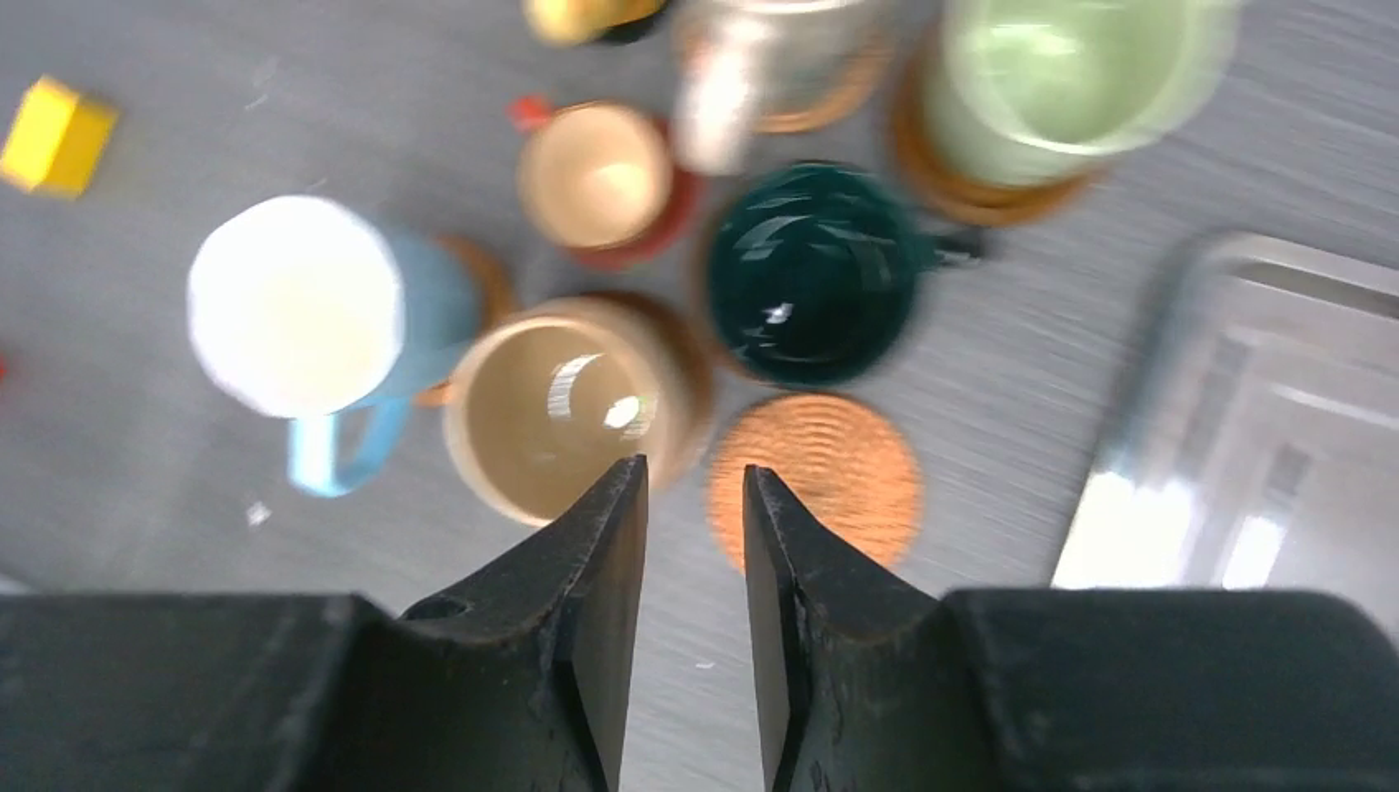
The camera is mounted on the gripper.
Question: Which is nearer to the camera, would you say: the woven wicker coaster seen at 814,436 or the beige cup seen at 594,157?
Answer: beige cup

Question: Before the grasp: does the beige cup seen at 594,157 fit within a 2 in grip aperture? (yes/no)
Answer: No.

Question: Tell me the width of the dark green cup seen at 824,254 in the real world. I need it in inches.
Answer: 3.4

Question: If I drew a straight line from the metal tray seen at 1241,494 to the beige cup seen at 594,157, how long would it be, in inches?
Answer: 13.9

